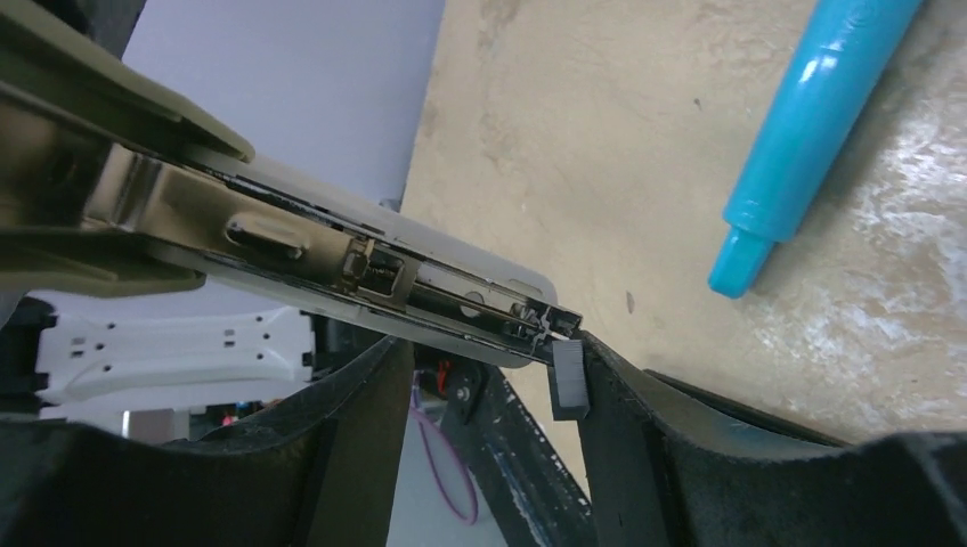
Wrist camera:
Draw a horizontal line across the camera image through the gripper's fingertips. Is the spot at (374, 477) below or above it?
Below
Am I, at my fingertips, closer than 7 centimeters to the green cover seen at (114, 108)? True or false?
False
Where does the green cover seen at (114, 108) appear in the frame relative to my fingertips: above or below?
Above
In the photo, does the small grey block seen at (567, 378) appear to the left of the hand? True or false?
False
